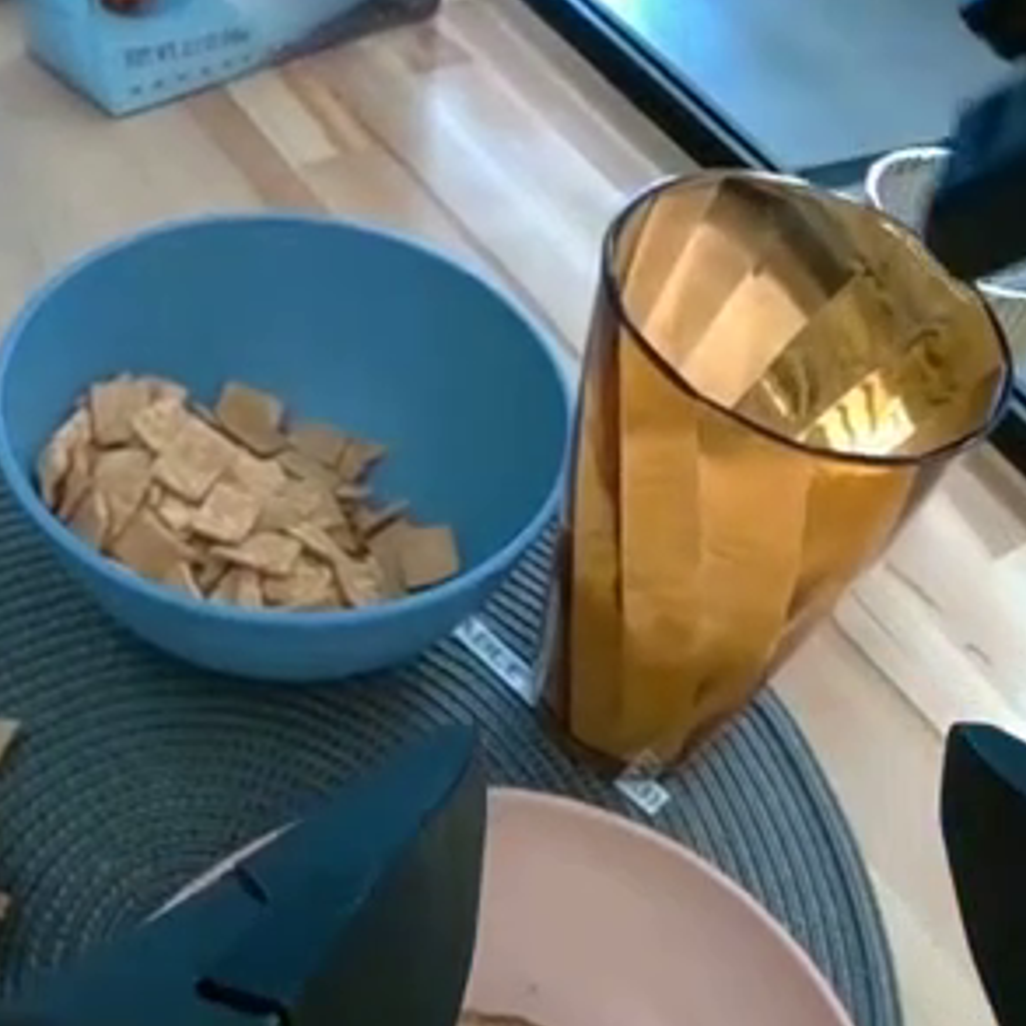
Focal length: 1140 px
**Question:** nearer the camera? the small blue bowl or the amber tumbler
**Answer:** amber tumbler

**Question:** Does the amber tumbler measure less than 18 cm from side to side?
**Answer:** Yes.

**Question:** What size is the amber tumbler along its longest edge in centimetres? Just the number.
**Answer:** 13

